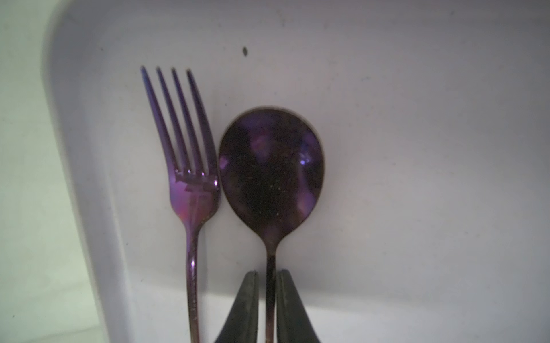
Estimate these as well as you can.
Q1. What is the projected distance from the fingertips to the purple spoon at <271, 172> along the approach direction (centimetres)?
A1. 0.5 cm

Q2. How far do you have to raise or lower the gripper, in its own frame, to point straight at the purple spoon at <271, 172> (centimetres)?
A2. up by 5.4 cm

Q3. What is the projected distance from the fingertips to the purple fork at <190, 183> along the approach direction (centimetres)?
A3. 1.1 cm

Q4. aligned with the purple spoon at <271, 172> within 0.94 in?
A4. no

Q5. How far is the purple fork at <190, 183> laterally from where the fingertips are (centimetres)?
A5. left by 3.6 cm

